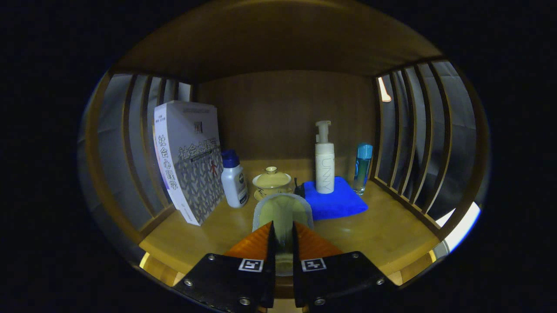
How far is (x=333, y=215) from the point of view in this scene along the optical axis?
0.23 m

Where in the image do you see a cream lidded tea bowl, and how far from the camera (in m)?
(271,181), 0.271 m

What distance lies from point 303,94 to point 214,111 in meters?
0.22

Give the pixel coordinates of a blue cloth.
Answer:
(337, 201)

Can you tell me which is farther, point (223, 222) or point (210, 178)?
point (210, 178)

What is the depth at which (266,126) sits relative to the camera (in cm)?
34.7

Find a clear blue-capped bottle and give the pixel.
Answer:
(362,168)

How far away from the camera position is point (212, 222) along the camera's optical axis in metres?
0.23

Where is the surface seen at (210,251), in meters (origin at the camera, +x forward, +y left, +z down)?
(0.155, 0.110, 0.156)

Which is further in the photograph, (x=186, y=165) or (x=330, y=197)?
(x=330, y=197)

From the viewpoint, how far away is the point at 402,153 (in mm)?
722

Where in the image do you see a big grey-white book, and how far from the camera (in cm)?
(188, 158), 20.3 cm

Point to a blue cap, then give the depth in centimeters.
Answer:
[230,158], 25.2 centimeters

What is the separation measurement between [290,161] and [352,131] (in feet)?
0.64

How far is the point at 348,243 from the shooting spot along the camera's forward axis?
0.538ft

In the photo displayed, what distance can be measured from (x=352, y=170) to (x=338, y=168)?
0.04 meters

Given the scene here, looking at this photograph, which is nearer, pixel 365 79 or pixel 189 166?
pixel 189 166

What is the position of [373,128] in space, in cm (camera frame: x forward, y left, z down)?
(33.1, -25.3, -10.8)

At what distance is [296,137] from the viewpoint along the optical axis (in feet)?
1.16

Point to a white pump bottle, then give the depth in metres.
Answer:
[324, 162], 0.286 metres

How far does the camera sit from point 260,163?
37.6 centimetres

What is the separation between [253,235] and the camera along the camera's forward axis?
0.11 meters

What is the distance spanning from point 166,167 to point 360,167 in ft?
1.19
